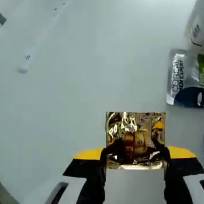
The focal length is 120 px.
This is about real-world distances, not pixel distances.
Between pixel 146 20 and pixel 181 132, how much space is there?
9.99 inches

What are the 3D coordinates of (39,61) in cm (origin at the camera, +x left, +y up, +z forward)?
(17.5, 10.3, 28.9)

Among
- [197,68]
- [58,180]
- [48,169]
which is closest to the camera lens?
[58,180]

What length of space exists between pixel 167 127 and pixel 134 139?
0.343 feet

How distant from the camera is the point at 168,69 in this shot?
19.7 centimetres

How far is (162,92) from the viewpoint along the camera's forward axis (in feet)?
0.639

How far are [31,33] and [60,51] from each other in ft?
0.671

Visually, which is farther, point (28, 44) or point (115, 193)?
point (28, 44)

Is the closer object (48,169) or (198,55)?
(198,55)

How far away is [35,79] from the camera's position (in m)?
0.278

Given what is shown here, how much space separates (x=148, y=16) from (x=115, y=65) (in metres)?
0.160

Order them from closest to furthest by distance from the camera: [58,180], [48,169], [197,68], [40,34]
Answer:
[58,180]
[197,68]
[48,169]
[40,34]

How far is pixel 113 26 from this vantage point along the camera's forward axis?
0.247m

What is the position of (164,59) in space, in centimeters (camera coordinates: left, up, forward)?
(-11.7, 8.0, 20.3)

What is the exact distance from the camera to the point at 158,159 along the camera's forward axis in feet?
0.342

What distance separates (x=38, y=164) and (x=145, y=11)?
452mm

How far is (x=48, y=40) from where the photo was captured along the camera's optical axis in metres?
0.296

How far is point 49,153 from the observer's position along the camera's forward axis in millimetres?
234

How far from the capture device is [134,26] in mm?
234

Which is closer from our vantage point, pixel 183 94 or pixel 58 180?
pixel 58 180

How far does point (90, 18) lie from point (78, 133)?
10.96 inches

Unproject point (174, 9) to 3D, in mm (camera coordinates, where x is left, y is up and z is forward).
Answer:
(-180, 249, 216)

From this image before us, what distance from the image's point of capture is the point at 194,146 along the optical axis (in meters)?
0.162
